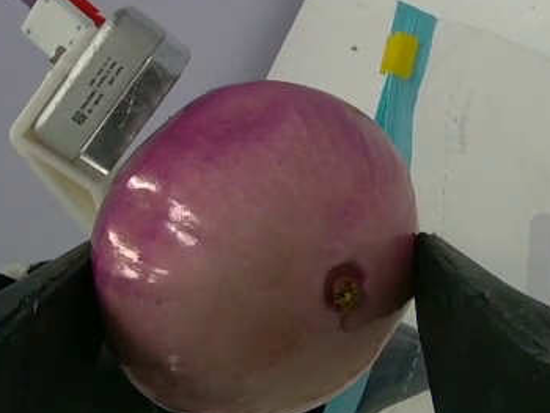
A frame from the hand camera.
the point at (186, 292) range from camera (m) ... 0.117
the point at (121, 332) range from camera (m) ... 0.125
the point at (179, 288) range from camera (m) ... 0.118
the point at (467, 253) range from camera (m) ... 0.403
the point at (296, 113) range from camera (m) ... 0.129
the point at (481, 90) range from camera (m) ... 0.447
